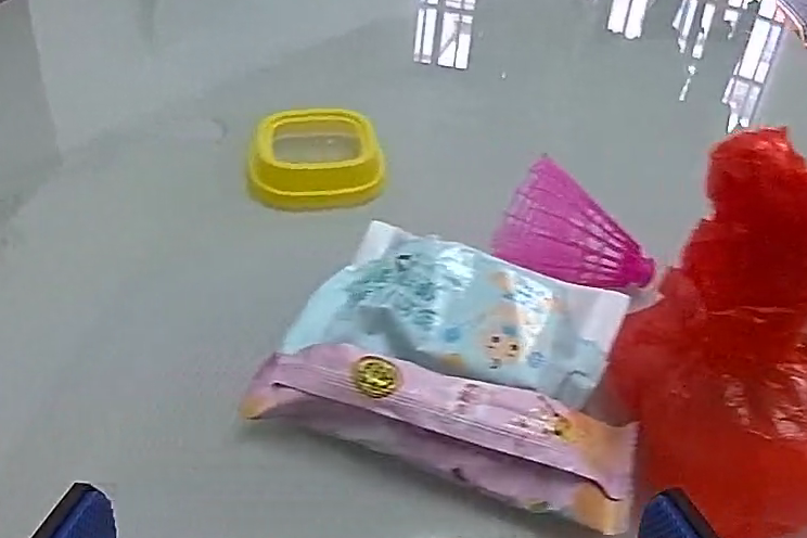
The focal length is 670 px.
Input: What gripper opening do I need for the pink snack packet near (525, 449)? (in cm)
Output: 3.2 cm
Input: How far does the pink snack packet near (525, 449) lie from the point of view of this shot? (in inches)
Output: 7.7 in
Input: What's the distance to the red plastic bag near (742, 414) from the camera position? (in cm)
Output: 18.1 cm
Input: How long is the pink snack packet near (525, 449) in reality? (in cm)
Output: 12.9 cm
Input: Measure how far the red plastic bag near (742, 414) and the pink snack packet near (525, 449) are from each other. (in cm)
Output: 7.0 cm
